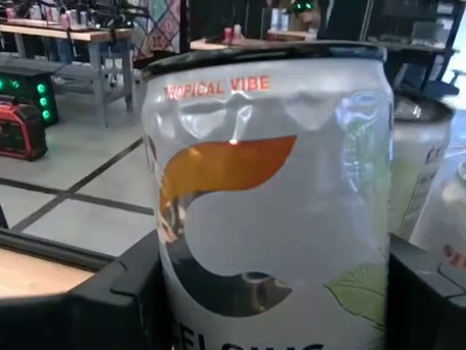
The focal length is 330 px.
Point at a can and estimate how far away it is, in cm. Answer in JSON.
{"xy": [267, 141], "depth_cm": 6.0}
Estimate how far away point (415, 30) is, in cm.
275.3
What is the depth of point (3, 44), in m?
3.337
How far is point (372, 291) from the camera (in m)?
0.071
